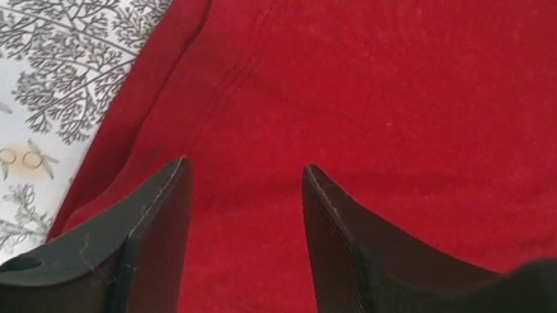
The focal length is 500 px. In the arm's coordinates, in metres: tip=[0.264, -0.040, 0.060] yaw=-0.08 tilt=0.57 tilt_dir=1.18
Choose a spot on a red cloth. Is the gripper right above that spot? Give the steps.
Red cloth: at (419, 8)
Going straight down, the gripper lands at: (220, 122)
Offset right in the picture ≈ 0.076 m
Offset up in the picture ≈ 0.042 m
Picture right, in the arm's axes = (cos(yaw), sin(yaw)) = (cos(-0.08), sin(-0.08)) = (0.997, -0.080)
Picture up, in the arm's axes = (-sin(yaw), cos(yaw)) = (0.080, 0.997)
Move = offset right × picture right + offset up × picture up = 0.076 × (0.997, -0.080) + 0.042 × (0.080, 0.997) = (0.079, 0.036) m
Target = tip + move = (0.264, -0.040) + (0.079, 0.036) = (0.343, -0.004) m
Length of the move = √(0.079² + 0.036²) = 0.087 m
Lined up (within 0.02 m)? 0.087 ≥ 0.02, so no
